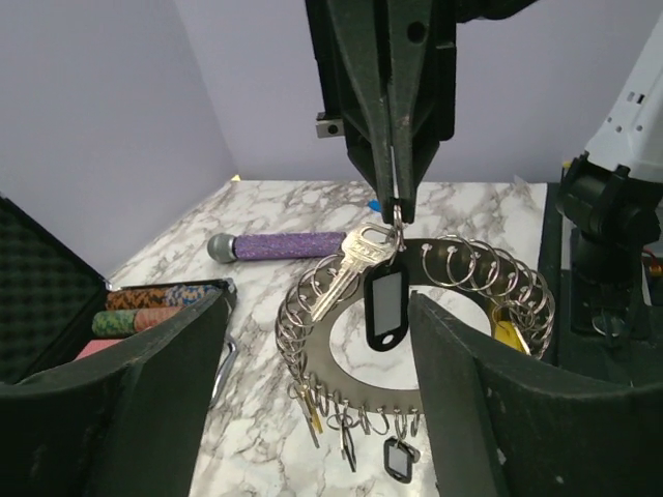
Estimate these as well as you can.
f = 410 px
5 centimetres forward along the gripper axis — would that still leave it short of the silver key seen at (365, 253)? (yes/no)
No.
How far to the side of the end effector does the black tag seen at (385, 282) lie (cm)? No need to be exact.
Something like 3 centimetres right.
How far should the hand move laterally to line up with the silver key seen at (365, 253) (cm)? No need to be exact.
2 centimetres right.
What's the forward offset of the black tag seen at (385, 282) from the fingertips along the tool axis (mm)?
24 millimetres or so.
